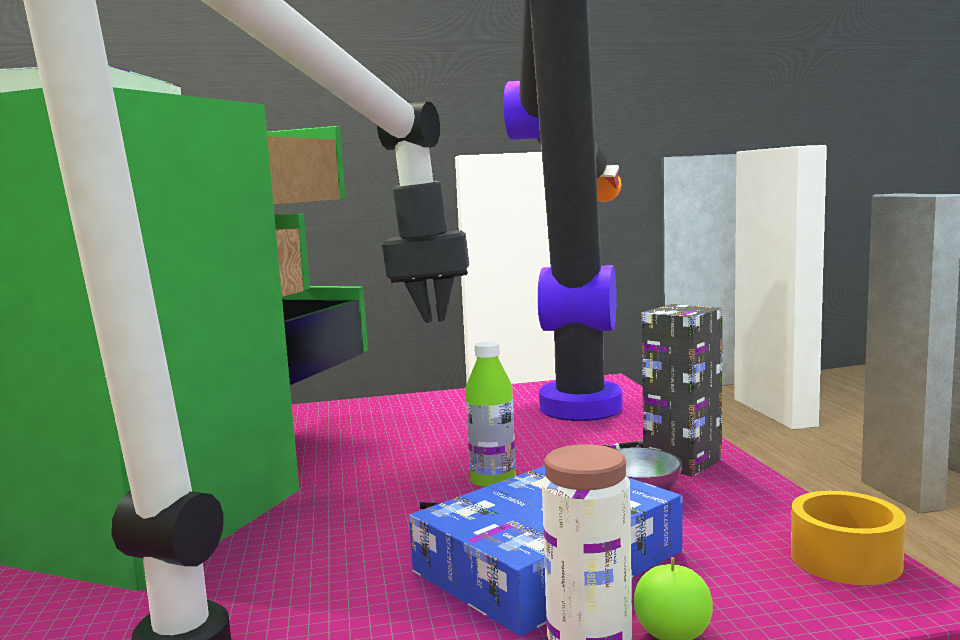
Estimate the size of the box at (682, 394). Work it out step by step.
Actual size ≈ 20.3 cm
Endpoints: (682, 305), (682, 473)
Size in the image = 473 - 305 = 168 px
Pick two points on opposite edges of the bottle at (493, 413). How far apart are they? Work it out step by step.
Actual size ≈ 5.4 cm
Endpoints: (467, 415), (512, 413)
Size in the image = √((512 - 467)² + (415 - 413)²) = 45 px
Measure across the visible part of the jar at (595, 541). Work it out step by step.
Actual size ≈ 6.4 cm
Endpoints: (544, 542), (630, 541)
Size in the image = √((630 - 544)² + (542 - 541)²) = 86 px
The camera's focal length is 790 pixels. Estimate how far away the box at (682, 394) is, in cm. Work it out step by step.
Distance = focal length × actual size / size in the image = 790 × 20.3 / 168 = 95.5 cm
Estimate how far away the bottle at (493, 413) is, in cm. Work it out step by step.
Distance = focal length × actual size / size in the image = 790 × 5.4 / 45 = 94.8 cm
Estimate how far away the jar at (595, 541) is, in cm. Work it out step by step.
Distance = focal length × actual size / size in the image = 790 × 6.4 / 86 = 58.8 cm
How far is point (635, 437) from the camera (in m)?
1.105
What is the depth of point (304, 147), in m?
1.001
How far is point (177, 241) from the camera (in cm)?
77.1
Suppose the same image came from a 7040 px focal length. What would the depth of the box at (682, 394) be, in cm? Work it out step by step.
Distance = focal length × actual size / size in the image = 7040 × 20.3 / 168 = 850.7 cm
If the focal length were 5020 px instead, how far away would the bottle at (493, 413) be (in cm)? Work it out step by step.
Distance = focal length × actual size / size in the image = 5020 × 5.4 / 45 = 602.4 cm
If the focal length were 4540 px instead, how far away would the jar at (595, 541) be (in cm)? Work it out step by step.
Distance = focal length × actual size / size in the image = 4540 × 6.4 / 86 = 337.9 cm
